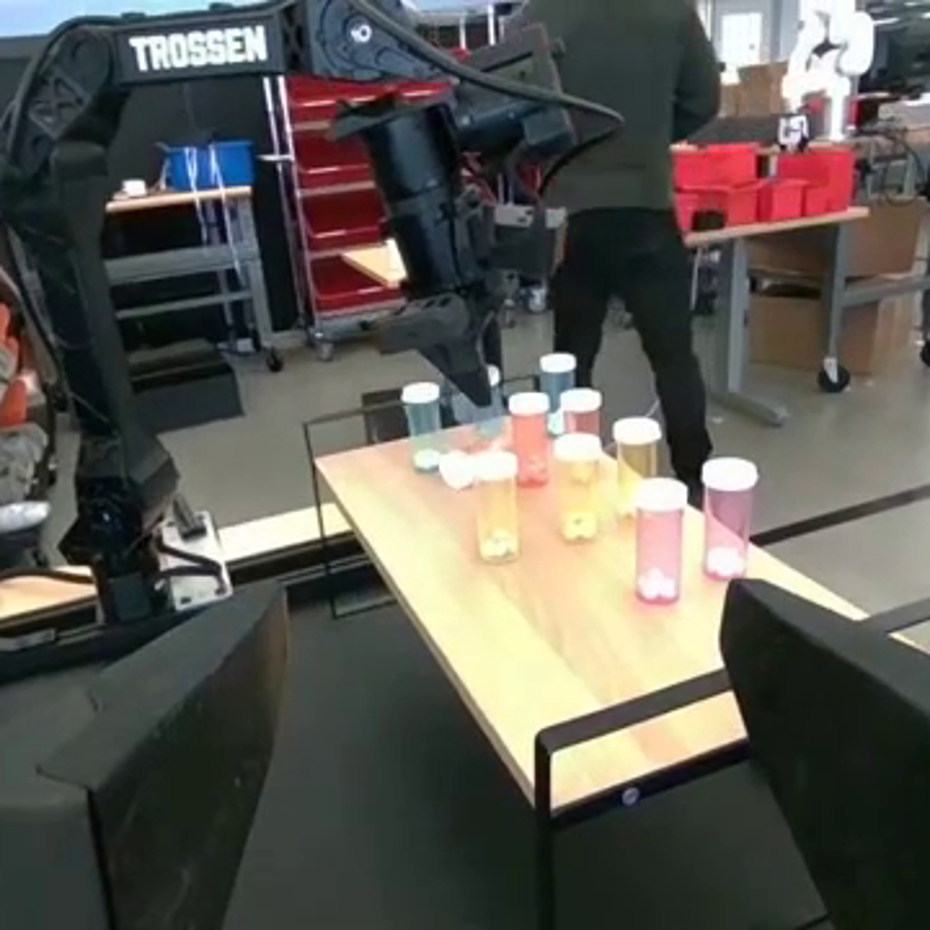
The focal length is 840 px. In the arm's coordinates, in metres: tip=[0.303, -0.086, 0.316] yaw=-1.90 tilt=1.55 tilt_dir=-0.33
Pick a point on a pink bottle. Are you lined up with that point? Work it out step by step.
Pink bottle: pixel (662, 494)
Going straight down, the gripper lands: below the picture
Error right in the picture: about 0.097 m
Error up in the picture: about 0.286 m
Picture right, in the arm's axes = (cos(yaw), sin(yaw)) = (cos(-1.90), sin(-1.90)) = (-0.323, -0.946)
Picture up, in the arm's axes = (-sin(yaw), cos(yaw)) = (0.946, -0.323)
Move = error right * picture right + error up * picture up = 0.097 * (-0.323, -0.946) + 0.286 * (0.946, -0.323) = (0.239, -0.184) m
Target = tip + move = (0.303, -0.086) + (0.239, -0.184) = (0.542, -0.270) m
Length of the move = sqrt(0.239^2 + (-0.184)^2) = 0.302 m
Lined up (within 0.02 m)? 0.302 >= 0.02, so no
